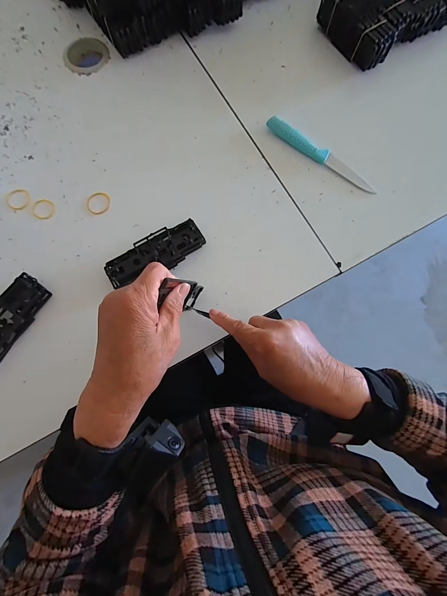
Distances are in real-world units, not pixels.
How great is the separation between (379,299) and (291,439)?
3.249 ft

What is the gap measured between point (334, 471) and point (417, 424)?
9.3cm

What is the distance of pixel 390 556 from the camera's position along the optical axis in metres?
0.19

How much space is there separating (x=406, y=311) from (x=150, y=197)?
46.97 inches

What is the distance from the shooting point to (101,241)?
35.8cm

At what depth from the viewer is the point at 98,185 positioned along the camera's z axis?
0.37m

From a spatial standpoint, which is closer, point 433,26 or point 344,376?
point 344,376

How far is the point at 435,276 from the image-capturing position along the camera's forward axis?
1181mm

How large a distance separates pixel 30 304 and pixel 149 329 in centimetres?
20.9

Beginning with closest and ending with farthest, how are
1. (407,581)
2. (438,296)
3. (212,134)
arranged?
(407,581) → (212,134) → (438,296)

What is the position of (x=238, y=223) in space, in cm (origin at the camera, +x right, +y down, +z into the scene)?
(2.0, -10.3, 36.7)

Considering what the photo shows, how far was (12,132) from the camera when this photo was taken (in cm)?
39.5

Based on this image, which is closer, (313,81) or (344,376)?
(344,376)

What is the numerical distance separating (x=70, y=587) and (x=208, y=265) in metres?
0.33

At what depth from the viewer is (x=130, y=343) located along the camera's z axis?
20.0 centimetres

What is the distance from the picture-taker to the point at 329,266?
35.3 centimetres

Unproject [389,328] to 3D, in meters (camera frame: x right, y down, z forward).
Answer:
(0.699, 0.128, 1.123)

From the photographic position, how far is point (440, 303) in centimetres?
116.0

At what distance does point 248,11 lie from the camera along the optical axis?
446 millimetres

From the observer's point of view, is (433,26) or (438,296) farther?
(438,296)

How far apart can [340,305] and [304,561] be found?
1.04 meters

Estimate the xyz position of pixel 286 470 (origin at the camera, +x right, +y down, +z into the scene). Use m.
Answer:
(0.066, 0.181, 0.279)

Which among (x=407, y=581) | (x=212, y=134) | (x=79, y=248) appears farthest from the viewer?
(x=212, y=134)
